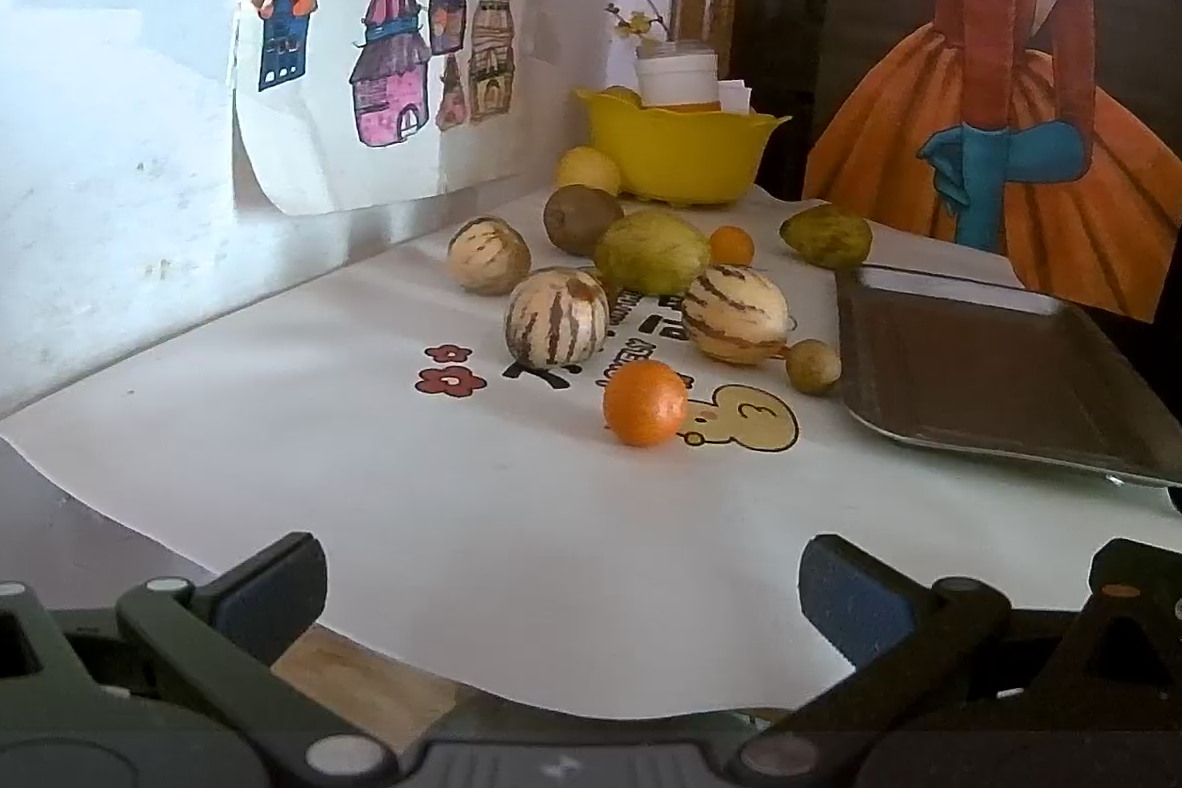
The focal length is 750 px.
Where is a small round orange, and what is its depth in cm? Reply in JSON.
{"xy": [647, 400], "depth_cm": 27.9}
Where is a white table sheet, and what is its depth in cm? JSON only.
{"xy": [531, 558], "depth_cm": 22.4}
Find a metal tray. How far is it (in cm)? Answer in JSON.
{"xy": [953, 364], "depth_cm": 40.6}
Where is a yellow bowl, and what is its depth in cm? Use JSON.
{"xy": [675, 156], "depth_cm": 67.2}
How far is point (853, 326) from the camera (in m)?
0.415
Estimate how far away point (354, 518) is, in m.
0.232
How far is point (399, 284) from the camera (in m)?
0.436
